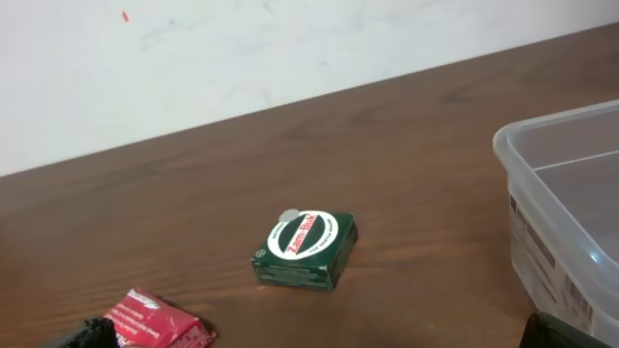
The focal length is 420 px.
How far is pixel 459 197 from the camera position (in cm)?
36.2

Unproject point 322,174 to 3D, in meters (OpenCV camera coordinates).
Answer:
(0.014, 0.000, 0.441)

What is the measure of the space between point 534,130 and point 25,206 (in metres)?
0.591

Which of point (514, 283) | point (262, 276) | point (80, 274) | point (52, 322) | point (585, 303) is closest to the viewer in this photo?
point (585, 303)

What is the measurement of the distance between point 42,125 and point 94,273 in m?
0.334

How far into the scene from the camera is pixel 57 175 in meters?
0.603

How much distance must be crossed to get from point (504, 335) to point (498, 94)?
32.3 centimetres

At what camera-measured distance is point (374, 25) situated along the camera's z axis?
563 millimetres

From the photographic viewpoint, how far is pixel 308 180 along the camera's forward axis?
439 mm

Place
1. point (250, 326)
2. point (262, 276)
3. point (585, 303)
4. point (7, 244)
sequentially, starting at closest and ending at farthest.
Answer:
point (585, 303)
point (250, 326)
point (262, 276)
point (7, 244)

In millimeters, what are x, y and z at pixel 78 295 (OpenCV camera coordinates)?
(-206, 108, 372)

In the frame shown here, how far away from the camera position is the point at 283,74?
593 millimetres

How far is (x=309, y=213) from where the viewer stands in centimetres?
34.3

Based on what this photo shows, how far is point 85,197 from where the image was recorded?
52.9cm

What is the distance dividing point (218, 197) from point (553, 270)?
1.071 feet

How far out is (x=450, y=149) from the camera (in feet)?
1.395

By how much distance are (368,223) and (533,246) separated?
0.473 ft

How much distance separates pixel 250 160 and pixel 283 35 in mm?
182

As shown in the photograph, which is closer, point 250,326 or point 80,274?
point 250,326

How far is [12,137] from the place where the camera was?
24.57 inches

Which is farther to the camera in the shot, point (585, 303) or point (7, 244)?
point (7, 244)

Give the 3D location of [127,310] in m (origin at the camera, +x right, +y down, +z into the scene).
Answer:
(-0.126, 0.095, 0.289)
